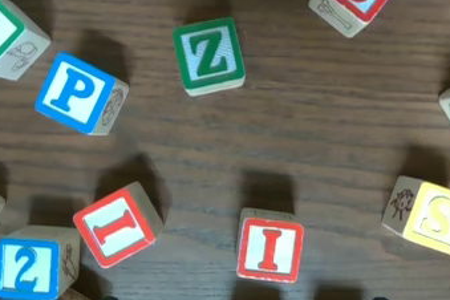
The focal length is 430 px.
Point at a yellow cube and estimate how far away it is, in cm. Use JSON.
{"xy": [429, 211], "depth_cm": 21.1}
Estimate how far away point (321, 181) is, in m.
0.24
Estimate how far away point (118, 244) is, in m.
0.21
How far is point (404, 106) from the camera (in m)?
0.24
